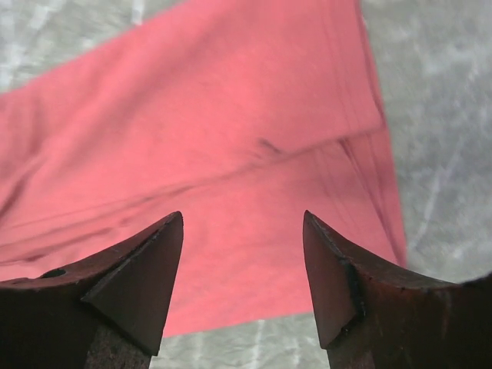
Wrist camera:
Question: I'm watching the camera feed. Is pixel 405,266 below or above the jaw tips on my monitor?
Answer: below

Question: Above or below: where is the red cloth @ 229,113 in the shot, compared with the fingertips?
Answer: above

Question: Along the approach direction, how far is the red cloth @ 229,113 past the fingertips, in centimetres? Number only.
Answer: 9.7

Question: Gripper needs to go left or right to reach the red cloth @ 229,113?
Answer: left

